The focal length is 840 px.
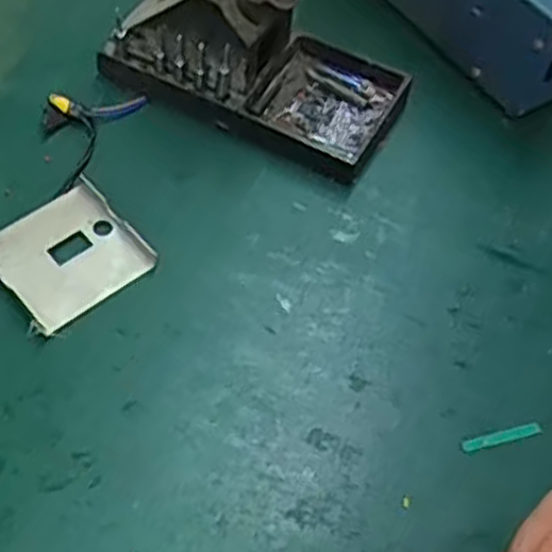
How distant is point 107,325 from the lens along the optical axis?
394 millimetres

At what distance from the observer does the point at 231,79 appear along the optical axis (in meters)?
0.459

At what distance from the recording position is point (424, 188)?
1.496ft

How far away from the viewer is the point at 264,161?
0.467 meters

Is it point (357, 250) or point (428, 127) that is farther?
point (428, 127)

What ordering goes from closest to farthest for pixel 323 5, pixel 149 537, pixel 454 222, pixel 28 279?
1. pixel 149 537
2. pixel 28 279
3. pixel 454 222
4. pixel 323 5

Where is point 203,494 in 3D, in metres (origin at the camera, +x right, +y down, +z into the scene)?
(-0.031, 0.093, 0.354)

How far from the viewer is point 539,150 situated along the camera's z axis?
0.478 m

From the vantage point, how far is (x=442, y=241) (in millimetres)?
439

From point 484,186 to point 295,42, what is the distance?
5.53 inches

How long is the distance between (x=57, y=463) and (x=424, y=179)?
241 mm

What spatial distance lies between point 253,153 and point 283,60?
6.1 centimetres

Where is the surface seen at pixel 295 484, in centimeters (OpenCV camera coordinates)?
(0.8, 8.9, 35.9)

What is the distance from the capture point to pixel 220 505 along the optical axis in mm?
351

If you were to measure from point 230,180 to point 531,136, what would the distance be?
0.168 m

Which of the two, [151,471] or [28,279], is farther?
[28,279]

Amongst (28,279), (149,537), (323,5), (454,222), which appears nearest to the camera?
(149,537)

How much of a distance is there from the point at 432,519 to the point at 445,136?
218mm

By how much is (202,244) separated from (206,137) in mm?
79

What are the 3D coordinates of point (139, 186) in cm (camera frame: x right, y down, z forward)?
(-7.2, -4.7, 44.1)

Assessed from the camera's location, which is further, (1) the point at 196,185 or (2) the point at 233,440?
(1) the point at 196,185

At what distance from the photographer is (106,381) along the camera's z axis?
37.8cm

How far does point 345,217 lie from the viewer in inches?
17.51
